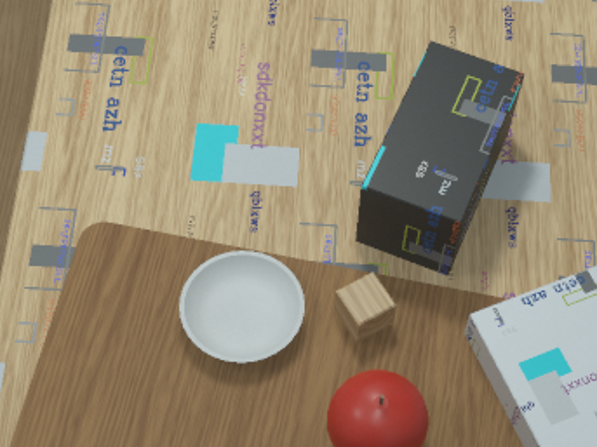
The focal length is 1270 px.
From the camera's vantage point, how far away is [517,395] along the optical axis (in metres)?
0.760

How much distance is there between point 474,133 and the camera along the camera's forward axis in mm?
806

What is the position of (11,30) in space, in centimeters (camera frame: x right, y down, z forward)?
(-42.8, -28.7, 193.2)

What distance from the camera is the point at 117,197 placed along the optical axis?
0.861 meters

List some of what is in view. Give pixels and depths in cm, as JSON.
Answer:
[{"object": "cube", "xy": [364, 306], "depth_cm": 79.0}]

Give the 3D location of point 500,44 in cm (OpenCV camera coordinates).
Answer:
(14.8, -13.1, 93.1)

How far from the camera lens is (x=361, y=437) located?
0.724m

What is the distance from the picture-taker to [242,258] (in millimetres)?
823

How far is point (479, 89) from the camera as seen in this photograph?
2.699 ft

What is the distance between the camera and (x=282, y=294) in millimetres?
818

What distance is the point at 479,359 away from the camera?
799 mm
